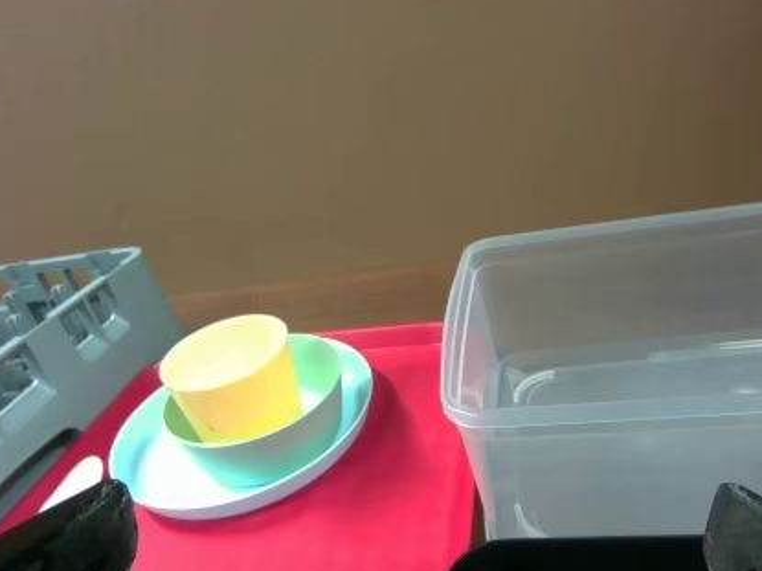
Operator: Teleop check — nudging the hand 50 cm forward, would it still be short of the pale blue plate near (155, 467)? Reply YES or NO.
Robot: NO.
Operator: If the hand keeps moving straight where it points, how far until the fingertips are level with the pale green bowl near (248, 461), in centimeters?
Robot: 20.3
Operator: For alignment with the pale green bowl near (248, 461), what lateral step should the arm take, in centimeters? Count right as positive.
Robot: -10.2
Operator: Guess how far the yellow cup near (228, 368) is from the lens. I need it in centimeters.
Robot: 34.0
